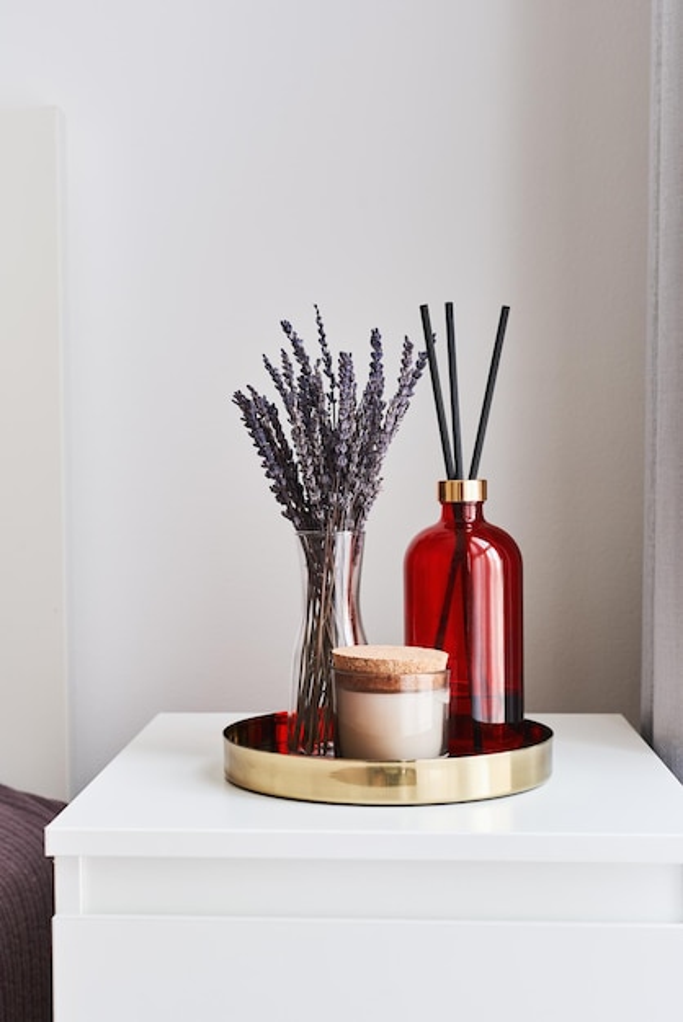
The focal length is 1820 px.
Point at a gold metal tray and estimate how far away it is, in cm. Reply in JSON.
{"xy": [381, 781], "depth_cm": 122.1}
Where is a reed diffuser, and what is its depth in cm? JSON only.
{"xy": [469, 577], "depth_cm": 135.0}
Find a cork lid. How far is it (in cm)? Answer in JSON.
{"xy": [389, 660], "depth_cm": 124.5}
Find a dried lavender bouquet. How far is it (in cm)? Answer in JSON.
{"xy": [324, 480], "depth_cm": 130.7}
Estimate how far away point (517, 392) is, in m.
1.65
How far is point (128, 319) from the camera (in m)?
1.68
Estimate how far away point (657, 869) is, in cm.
118.1
